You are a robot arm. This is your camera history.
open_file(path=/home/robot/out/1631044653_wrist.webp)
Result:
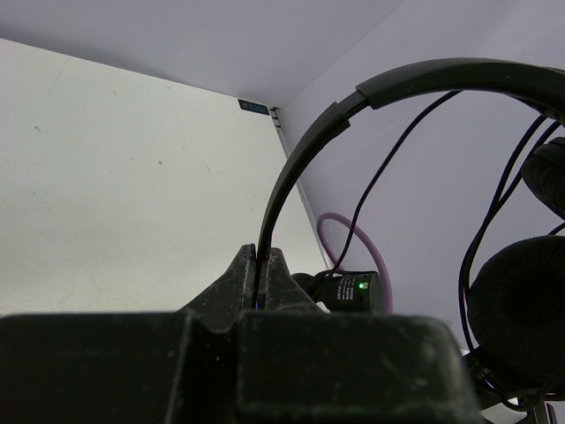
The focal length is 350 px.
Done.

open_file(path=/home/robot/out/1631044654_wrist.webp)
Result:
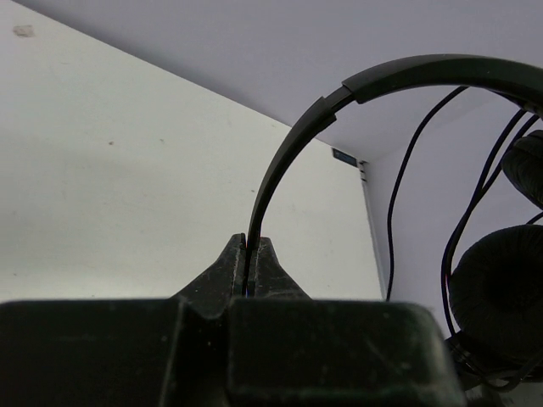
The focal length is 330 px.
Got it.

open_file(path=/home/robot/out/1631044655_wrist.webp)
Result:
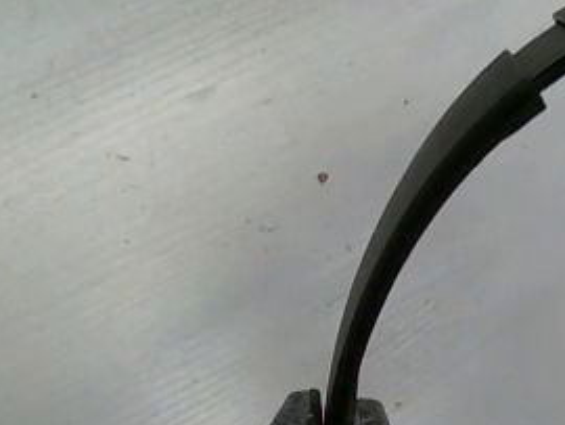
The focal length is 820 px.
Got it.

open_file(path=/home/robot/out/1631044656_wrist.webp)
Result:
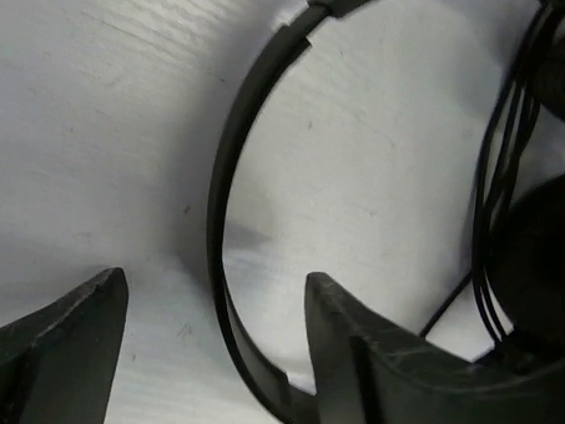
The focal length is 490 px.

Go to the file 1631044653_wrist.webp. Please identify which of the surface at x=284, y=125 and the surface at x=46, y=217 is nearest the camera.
surface at x=46, y=217
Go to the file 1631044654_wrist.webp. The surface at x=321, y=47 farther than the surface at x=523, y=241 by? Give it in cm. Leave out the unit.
48.5
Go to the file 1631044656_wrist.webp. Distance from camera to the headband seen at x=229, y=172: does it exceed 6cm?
Yes.
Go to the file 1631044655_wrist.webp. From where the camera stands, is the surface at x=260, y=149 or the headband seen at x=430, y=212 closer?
headband seen at x=430, y=212
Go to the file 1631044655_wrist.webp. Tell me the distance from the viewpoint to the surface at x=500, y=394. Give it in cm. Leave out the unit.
33.7
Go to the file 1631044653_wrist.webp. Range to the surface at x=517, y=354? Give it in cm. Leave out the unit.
15.0
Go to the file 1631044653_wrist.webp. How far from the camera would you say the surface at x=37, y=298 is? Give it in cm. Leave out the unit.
46.2
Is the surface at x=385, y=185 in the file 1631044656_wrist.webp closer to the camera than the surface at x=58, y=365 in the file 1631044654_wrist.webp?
No.
